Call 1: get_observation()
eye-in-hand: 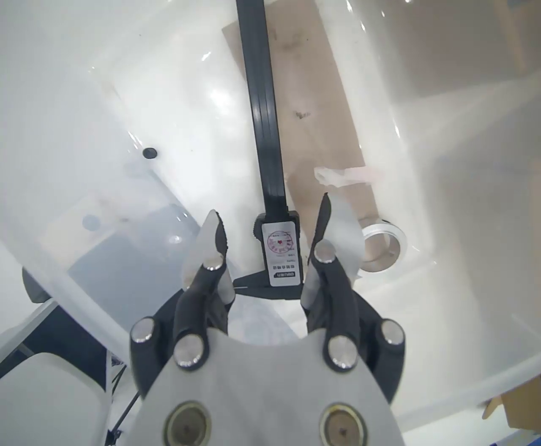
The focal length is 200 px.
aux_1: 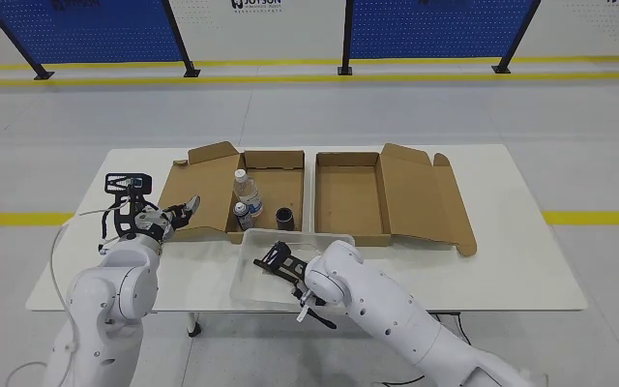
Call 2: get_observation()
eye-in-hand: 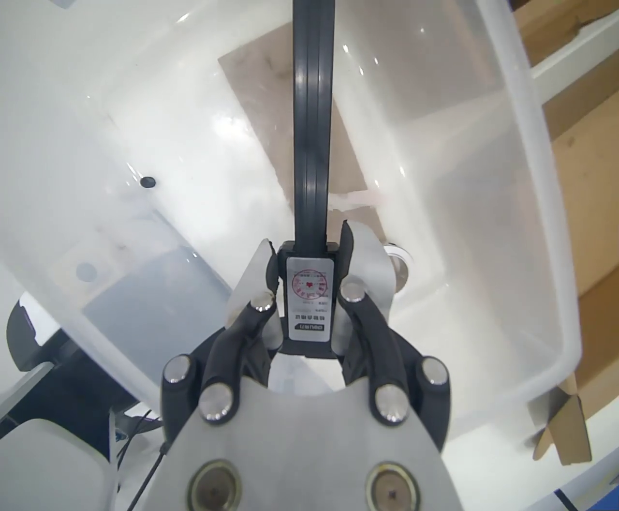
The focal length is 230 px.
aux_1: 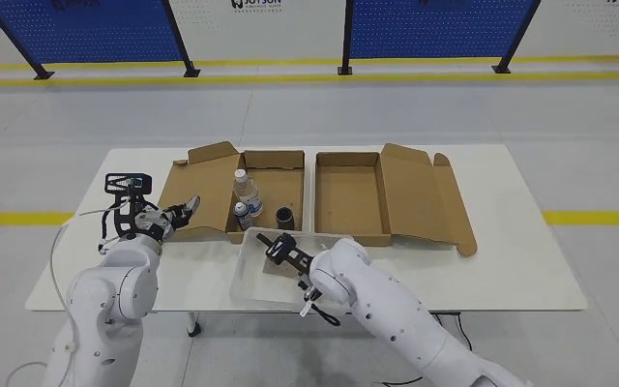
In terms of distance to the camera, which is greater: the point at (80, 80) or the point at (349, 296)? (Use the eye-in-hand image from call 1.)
The point at (80, 80).
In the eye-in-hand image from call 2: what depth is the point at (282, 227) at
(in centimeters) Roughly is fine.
About 18 cm.
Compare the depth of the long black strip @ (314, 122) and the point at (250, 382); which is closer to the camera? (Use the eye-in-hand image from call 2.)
The point at (250, 382).
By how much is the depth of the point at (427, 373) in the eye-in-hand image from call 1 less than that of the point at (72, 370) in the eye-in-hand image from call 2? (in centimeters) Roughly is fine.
27 cm.
